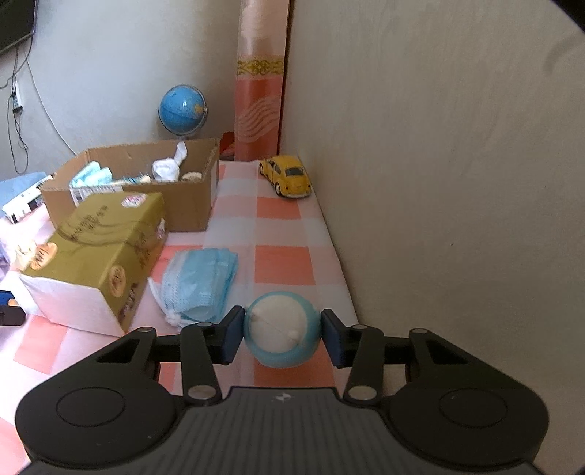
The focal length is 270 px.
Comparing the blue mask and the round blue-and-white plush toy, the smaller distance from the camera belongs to the round blue-and-white plush toy.
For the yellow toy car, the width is 2.1 inches.
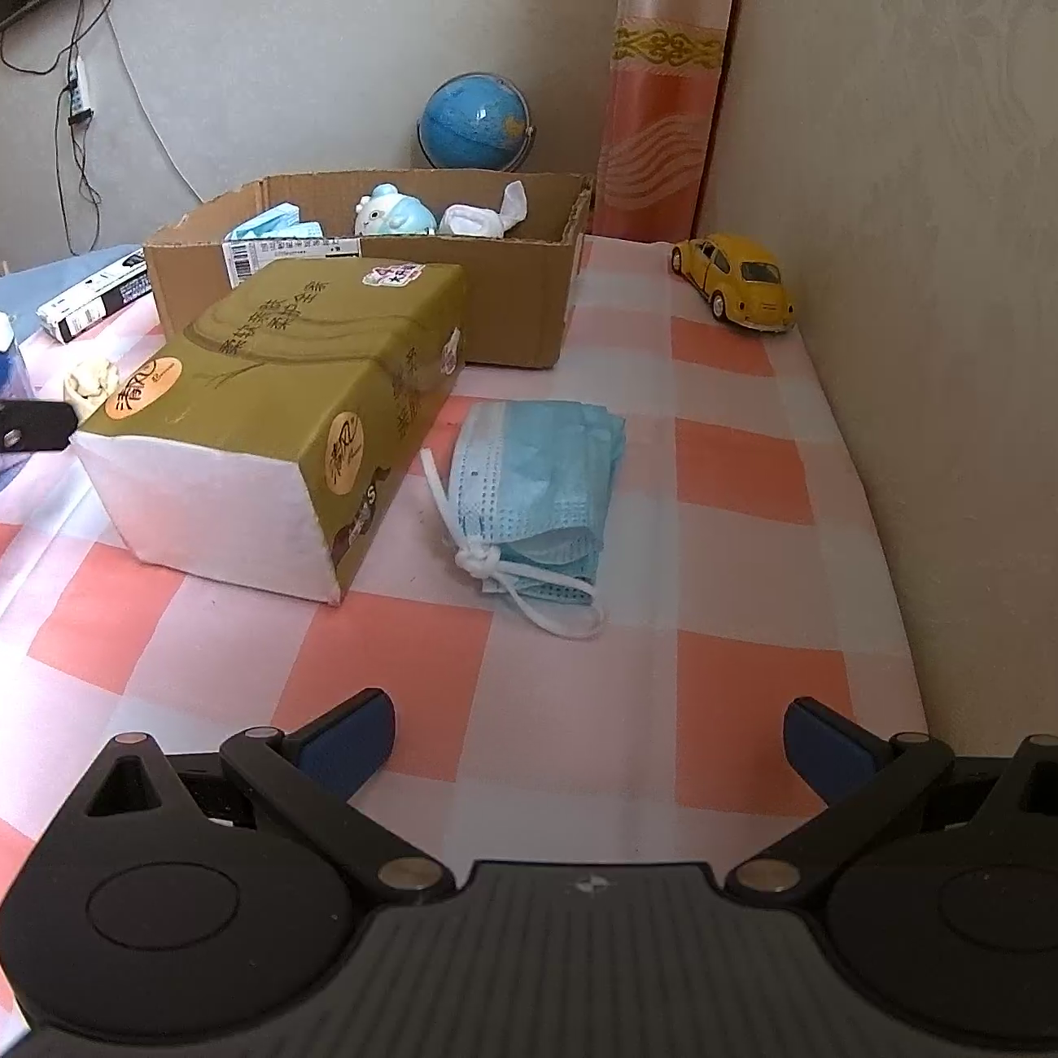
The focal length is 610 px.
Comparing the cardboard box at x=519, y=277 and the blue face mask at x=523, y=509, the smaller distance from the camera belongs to the blue face mask.
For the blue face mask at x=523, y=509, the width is 1.9 inches.
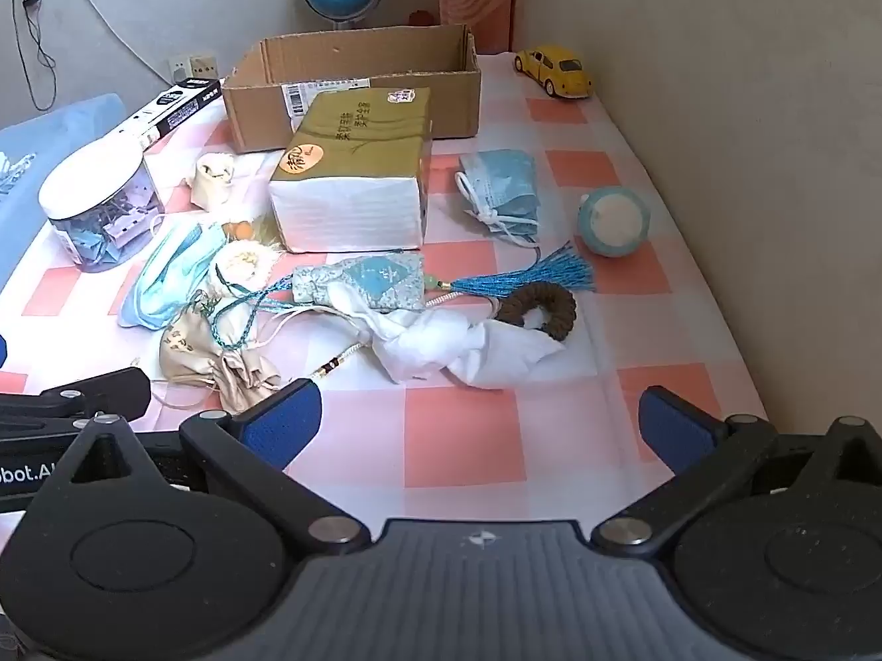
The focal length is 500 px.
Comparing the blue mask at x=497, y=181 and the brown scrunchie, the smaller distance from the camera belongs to the brown scrunchie.
